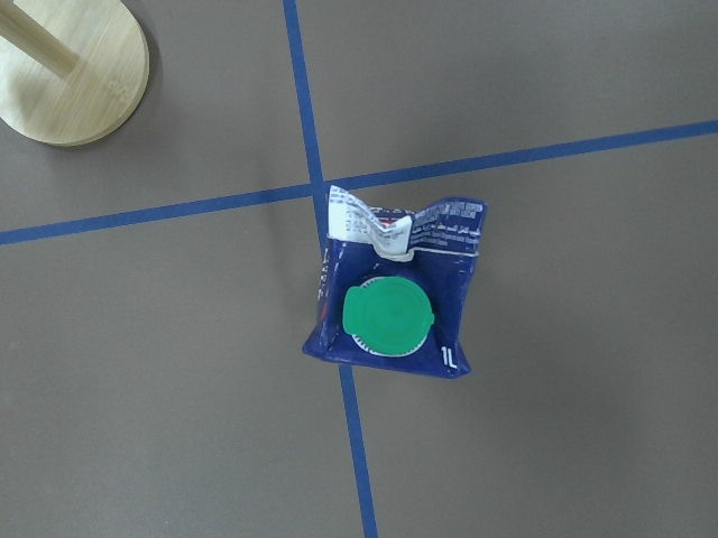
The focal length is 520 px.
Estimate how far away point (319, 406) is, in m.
0.40
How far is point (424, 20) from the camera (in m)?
0.41
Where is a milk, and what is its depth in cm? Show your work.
Position in the image: (395, 302)
Opposite edges: (320, 274), (468, 289)
Apparent span = √((468 − 320)² + (289 − 274)²) = 149 px
True span ≈ 6.0 cm
Distance from the camera = focal length × true span / apparent span = 520 × 6.0 / 149 = 20.9 cm
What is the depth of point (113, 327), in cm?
40.0
